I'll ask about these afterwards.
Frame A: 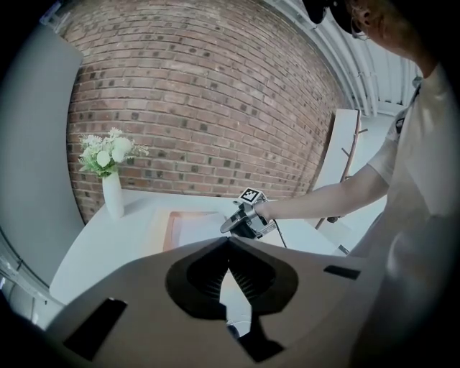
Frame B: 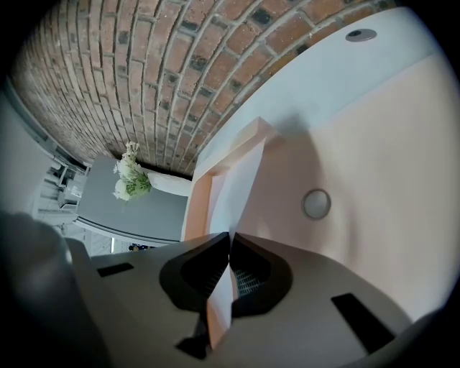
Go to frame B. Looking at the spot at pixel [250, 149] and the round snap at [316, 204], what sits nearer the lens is the round snap at [316, 204].
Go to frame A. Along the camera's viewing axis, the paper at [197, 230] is 0.411 m out.
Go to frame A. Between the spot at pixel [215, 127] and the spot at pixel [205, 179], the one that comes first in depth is the spot at pixel [215, 127].
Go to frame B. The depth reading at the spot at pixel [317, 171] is 0.089 m.
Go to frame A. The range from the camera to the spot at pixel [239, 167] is 0.721 m.
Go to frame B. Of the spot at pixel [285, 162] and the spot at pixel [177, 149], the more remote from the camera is the spot at pixel [177, 149].
